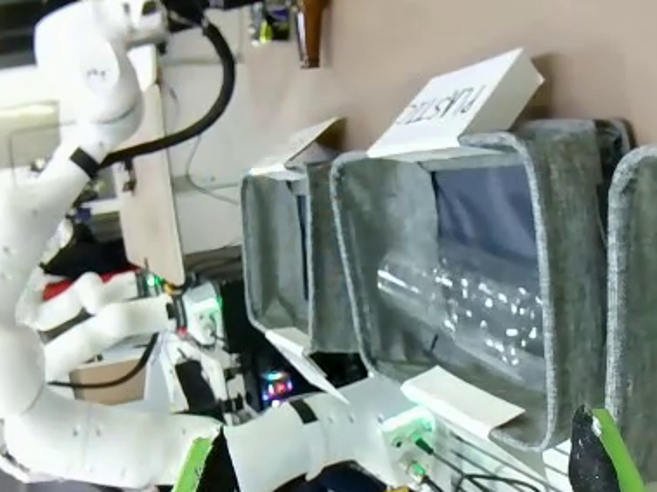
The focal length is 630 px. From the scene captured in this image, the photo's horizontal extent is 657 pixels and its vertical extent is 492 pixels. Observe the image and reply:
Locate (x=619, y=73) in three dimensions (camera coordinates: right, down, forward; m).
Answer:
(0.196, -0.121, 0.390)

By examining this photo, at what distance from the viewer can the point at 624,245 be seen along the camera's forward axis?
277mm

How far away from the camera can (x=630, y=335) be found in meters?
0.288

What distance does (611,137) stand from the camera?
37.9cm

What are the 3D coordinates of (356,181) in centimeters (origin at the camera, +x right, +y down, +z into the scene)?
(2.5, -6.1, 58.7)

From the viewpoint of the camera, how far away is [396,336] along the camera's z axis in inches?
24.55

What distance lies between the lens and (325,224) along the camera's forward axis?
0.657 m

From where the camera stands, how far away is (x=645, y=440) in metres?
0.302

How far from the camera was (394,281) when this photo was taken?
24.07 inches

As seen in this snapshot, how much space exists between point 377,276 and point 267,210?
0.301 metres

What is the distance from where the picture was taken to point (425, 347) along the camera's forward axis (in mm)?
613

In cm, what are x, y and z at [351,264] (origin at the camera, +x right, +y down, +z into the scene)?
(2.1, 1.7, 60.3)

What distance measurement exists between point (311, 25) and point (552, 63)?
1.236 feet

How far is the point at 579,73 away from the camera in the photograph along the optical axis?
1.401 ft

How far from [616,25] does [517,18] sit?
0.373 ft

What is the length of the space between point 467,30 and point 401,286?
0.252 meters
